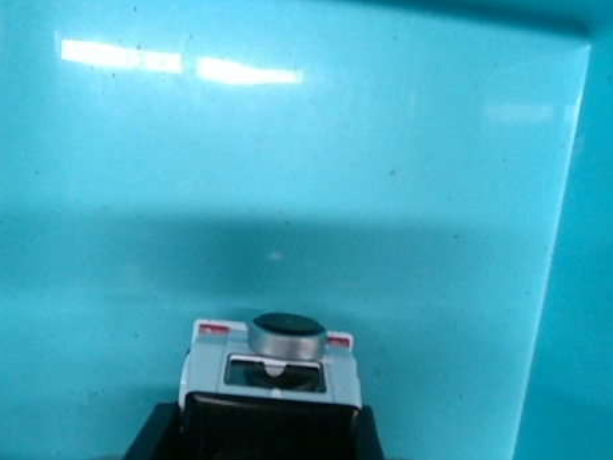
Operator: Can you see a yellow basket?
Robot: no
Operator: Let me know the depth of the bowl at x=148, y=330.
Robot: no bowl visible
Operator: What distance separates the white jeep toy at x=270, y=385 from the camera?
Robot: 5.3 inches
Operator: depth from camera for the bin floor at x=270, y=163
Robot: 7.5 inches
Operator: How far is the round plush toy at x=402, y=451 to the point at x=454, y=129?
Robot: not in the image
